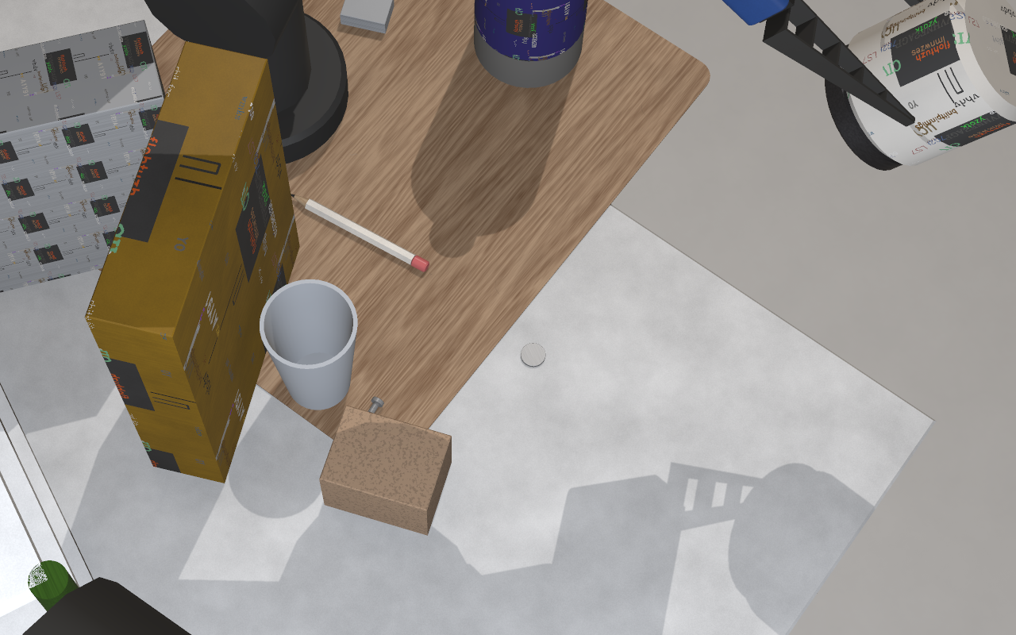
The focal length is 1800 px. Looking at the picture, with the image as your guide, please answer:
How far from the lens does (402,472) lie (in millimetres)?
1240

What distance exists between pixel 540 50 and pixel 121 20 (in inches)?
13.62

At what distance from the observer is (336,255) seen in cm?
137.1

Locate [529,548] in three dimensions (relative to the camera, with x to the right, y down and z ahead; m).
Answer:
(0.015, 0.165, 1.284)

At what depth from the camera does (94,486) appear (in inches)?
50.91

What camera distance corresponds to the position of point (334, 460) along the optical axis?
4.076 ft

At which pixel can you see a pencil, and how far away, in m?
(363, 233), 1.370 m

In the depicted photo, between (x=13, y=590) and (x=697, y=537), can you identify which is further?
(x=697, y=537)

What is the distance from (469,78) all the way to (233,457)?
14.28 inches

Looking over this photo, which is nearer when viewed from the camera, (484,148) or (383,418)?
(383,418)

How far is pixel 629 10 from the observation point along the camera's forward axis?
2.358 metres

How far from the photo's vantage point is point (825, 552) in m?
1.290

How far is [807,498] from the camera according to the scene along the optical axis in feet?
4.283

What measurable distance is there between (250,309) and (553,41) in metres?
0.326

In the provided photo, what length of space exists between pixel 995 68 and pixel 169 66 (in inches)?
26.81

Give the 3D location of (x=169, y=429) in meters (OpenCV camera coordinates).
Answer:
(-0.228, 0.075, 1.209)

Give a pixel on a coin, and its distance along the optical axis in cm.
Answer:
[533,355], 134.2 cm

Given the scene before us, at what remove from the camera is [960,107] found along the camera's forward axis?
40.95 inches
